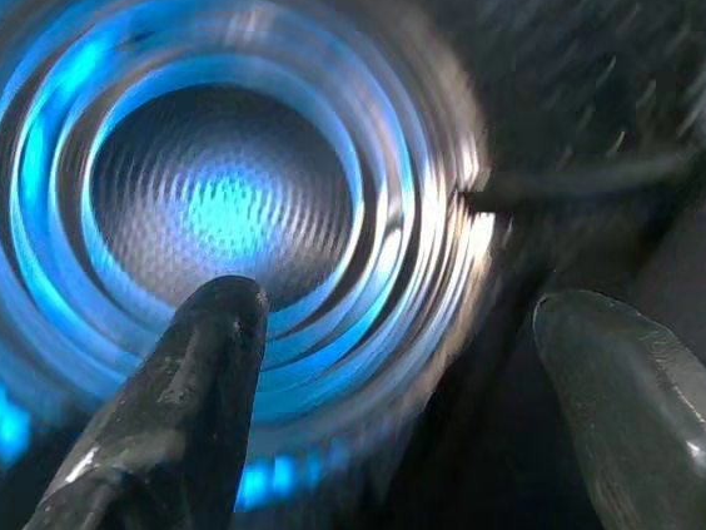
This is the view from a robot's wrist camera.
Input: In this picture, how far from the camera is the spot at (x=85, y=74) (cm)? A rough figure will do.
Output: 52
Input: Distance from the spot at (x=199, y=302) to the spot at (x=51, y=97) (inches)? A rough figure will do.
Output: 21
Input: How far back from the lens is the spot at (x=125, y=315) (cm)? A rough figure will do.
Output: 55
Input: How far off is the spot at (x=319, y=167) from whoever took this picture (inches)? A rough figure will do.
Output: 24
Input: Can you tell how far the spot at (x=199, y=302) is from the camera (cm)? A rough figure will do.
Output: 8
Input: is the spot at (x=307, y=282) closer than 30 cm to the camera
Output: No.
